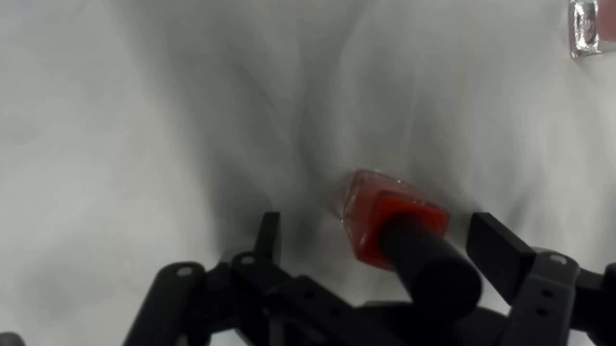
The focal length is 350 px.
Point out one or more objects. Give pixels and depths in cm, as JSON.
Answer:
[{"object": "red nail polish bottle", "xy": [370, 211], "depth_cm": 12.2}, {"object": "black cap", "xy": [447, 278], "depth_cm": 8.4}]

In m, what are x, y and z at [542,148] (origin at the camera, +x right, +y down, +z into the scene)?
(0.104, -0.012, 0.158)

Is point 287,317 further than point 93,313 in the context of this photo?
No

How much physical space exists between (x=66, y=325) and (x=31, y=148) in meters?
0.09

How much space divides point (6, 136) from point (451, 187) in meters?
0.20

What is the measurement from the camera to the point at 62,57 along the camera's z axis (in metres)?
0.14

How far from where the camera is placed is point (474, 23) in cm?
14.7

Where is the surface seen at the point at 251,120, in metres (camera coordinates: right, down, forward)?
(-0.025, -0.024, 0.152)

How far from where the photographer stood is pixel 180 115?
0.15 metres

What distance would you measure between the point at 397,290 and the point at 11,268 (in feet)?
0.59

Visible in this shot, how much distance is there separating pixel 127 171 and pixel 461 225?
0.500ft

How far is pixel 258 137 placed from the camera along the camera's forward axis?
15.4 cm

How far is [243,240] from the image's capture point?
16.2 centimetres

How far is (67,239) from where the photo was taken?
160mm

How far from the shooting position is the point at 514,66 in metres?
0.15

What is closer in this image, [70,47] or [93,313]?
[70,47]

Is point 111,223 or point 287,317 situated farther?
point 111,223

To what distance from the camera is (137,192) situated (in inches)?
6.17
